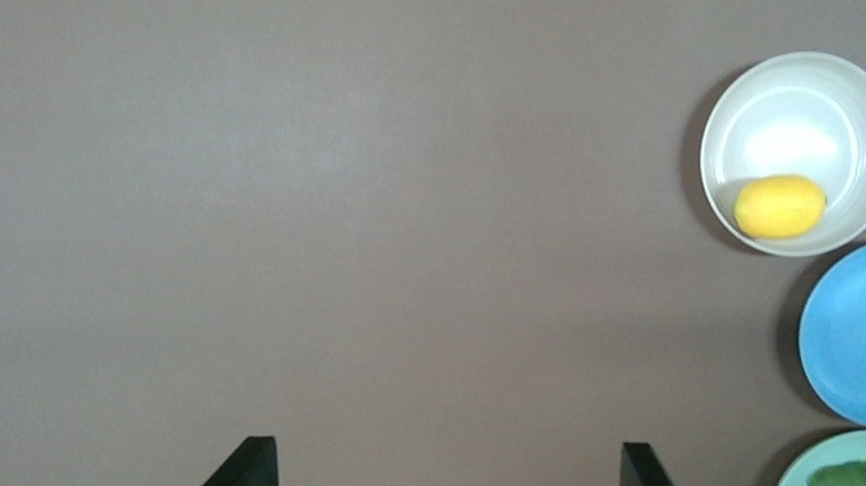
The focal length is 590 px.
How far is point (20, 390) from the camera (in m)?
0.626
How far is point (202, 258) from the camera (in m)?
0.609
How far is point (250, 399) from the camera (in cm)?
62.7
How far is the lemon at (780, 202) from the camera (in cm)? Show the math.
True size ≈ 5.8 cm
Opposite edges: (780, 175), (780, 236)
Apparent size = 236 - 175 = 61 px
Distance from the camera = focal length * true size / apparent size = 590 * 5.8 / 61 = 56.1 cm
